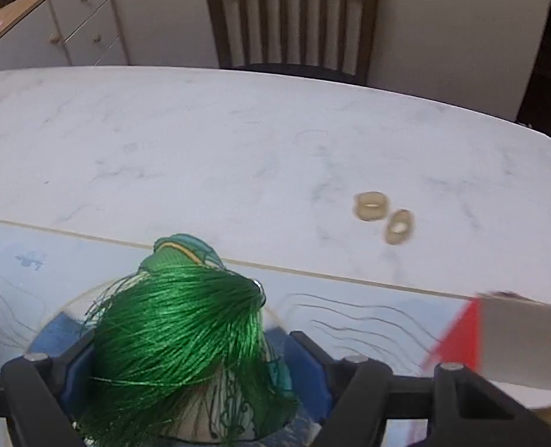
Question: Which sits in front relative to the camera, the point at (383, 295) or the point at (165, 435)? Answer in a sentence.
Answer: Out of the point at (383, 295) and the point at (165, 435), closest to the camera is the point at (165, 435).

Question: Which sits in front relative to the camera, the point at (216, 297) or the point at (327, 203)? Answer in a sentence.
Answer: Out of the point at (216, 297) and the point at (327, 203), closest to the camera is the point at (216, 297).

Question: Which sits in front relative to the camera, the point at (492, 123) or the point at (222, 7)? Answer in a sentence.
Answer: Out of the point at (492, 123) and the point at (222, 7), closest to the camera is the point at (492, 123).

